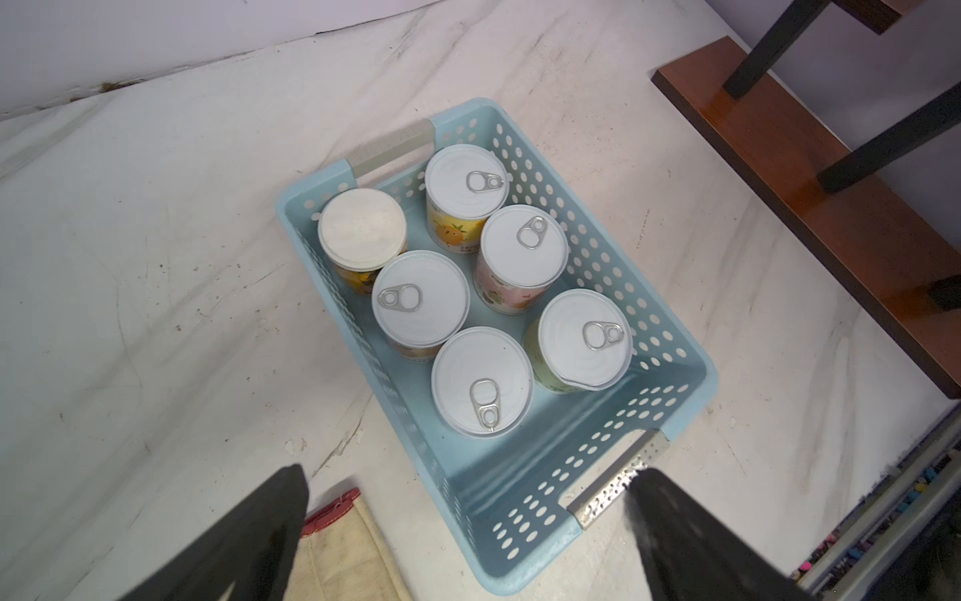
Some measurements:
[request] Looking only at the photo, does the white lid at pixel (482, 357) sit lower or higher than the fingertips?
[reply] higher
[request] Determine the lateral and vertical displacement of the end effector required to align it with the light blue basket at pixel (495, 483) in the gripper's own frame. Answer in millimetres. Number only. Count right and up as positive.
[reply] (19, -168)
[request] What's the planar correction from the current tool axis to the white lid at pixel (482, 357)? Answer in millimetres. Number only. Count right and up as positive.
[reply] (7, -64)
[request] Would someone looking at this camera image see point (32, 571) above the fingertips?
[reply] no
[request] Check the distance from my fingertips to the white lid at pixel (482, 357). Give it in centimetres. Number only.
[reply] 15.7
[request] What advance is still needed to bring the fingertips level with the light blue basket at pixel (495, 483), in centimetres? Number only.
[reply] 12.3
